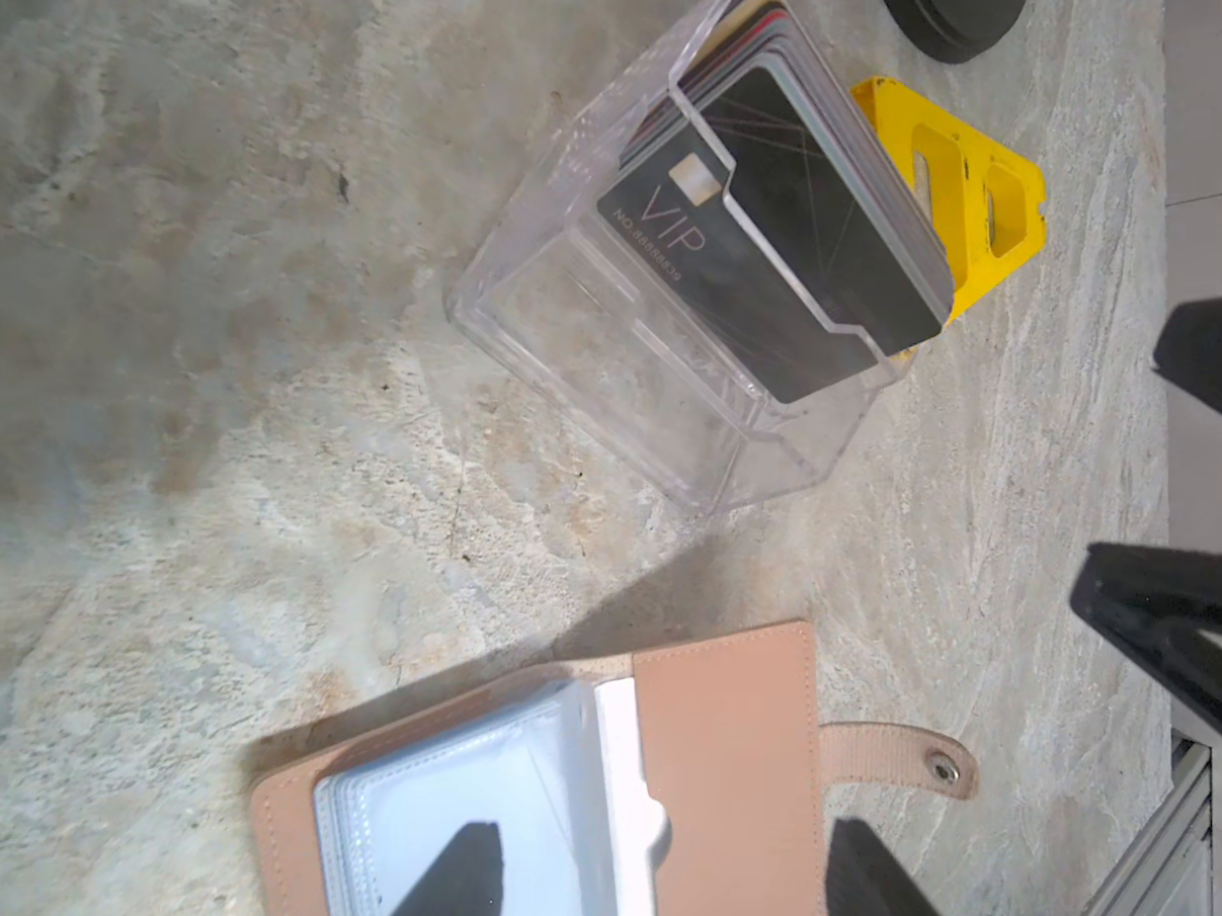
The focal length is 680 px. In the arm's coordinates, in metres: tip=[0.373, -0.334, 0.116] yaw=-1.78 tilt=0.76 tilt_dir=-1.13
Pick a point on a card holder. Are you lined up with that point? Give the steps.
Card holder: at (727, 798)
Spot straight below the gripper: (420, 658)
Gap right in the image ≈ 0.090 m
Gap up in the image ≈ -0.054 m
Image right, in the arm's axes = (cos(yaw), sin(yaw)) = (cos(-1.78), sin(-1.78)) = (-0.208, -0.978)
Image up, in the arm's axes = (-sin(yaw), cos(yaw)) = (0.978, -0.208)
Move = gap right * image right + gap up * image up = 0.090 * (-0.208, -0.978) + (-0.054) * (0.978, -0.208) = (-0.072, -0.077) m
New position = tip + move = (0.373, -0.334) + (-0.072, -0.077) = (0.301, -0.411) m
Distance to move = sqrt((-0.072)^2 + (-0.077)^2) = 0.105 m
Lined up (within 0.02 m)? 0.105 >= 0.02, so no
